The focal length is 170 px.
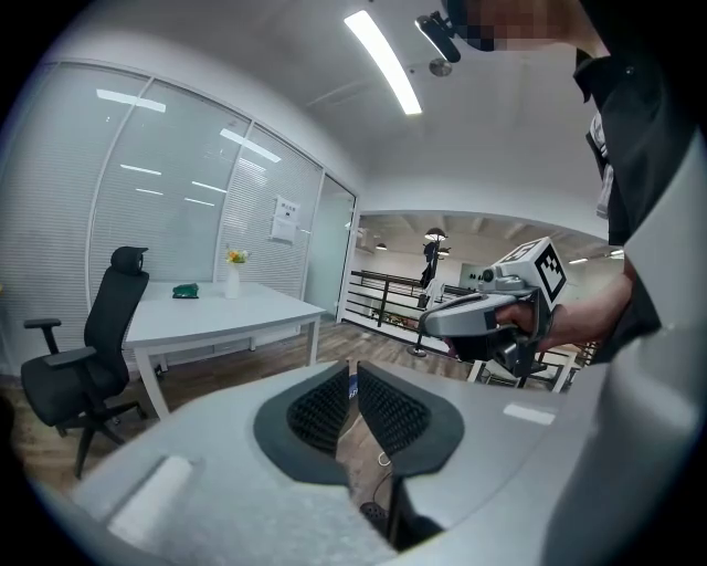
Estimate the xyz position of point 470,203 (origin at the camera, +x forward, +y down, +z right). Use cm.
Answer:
(200.5, -112.0, 174.2)

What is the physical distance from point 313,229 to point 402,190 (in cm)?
174.9

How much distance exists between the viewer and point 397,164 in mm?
2752

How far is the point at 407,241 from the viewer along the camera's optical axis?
4.024 m

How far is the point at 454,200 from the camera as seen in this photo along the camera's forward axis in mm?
2144

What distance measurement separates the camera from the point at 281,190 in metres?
1.701

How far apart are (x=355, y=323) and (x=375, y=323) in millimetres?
374

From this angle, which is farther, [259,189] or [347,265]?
[347,265]

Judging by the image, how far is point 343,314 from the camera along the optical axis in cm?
316.2

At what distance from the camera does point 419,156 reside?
2496 millimetres

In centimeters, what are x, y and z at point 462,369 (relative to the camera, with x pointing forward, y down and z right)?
(177.6, 117.1, 145.0)

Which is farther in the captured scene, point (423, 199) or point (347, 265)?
point (347, 265)

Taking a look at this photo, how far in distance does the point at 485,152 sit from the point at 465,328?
11.006 feet

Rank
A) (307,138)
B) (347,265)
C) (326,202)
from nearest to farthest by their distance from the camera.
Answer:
(307,138)
(326,202)
(347,265)

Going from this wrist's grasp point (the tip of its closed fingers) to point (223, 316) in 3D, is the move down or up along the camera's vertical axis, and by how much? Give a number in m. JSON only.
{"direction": "down", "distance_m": 0.121}

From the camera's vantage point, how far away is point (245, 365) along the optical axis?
1.356 meters

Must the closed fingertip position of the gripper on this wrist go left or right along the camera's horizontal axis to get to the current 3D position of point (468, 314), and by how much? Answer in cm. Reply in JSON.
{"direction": "right", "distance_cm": 10.4}

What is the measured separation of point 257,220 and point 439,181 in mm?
2706

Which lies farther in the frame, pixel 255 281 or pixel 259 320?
pixel 255 281

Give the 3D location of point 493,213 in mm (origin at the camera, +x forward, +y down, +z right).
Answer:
(1821, -934, 1995)

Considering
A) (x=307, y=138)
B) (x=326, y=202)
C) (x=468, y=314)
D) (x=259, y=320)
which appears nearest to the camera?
(x=468, y=314)

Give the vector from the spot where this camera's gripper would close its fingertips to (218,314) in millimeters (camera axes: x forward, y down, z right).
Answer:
(568, 115, -658)

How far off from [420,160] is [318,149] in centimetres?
179.5

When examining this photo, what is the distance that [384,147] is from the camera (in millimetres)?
2917

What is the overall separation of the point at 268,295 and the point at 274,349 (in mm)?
921

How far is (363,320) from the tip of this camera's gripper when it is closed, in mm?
3105

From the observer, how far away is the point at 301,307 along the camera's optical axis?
107.2 cm
